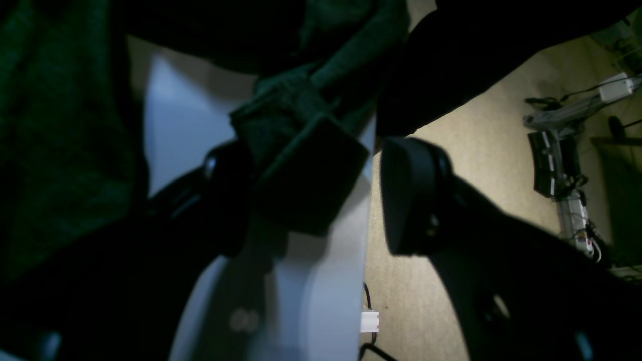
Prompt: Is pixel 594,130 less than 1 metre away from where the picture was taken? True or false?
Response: false

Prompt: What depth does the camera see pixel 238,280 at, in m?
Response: roughly 0.11 metres

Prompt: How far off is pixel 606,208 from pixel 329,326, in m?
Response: roughly 2.27 metres

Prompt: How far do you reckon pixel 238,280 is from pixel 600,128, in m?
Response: roughly 2.60 metres

